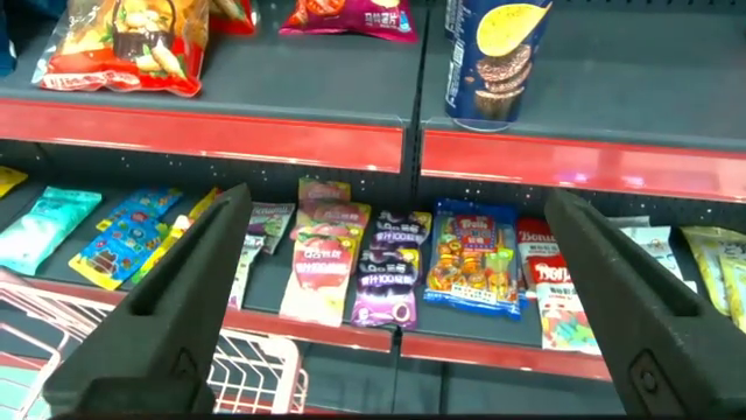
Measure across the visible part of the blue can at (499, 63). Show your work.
True span ≈ 6.0 cm
Edges: (453, 58), (530, 67)
Span in pixels = √((530 − 453)² + (67 − 58)²) = 78 px
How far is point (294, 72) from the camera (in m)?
0.406
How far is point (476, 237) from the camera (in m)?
0.713
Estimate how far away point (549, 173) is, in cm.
33.3
